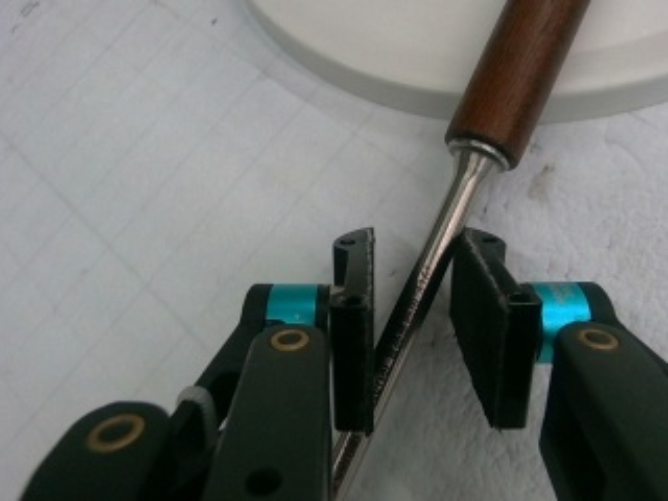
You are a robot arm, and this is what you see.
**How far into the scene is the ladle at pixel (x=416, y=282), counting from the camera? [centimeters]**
8.7 centimeters

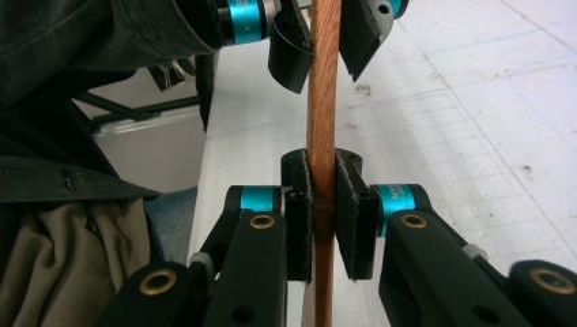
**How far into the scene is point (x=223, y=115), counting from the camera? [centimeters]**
32.8 centimeters

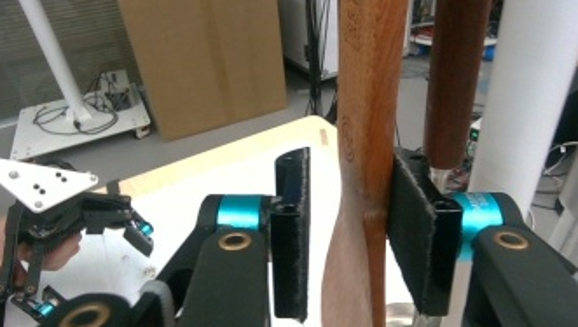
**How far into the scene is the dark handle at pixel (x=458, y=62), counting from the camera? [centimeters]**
12.5 centimeters

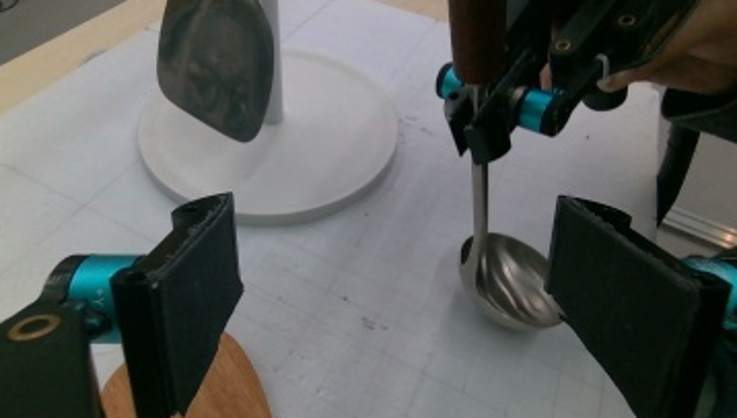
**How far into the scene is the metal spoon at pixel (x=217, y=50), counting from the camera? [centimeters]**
25.1 centimeters

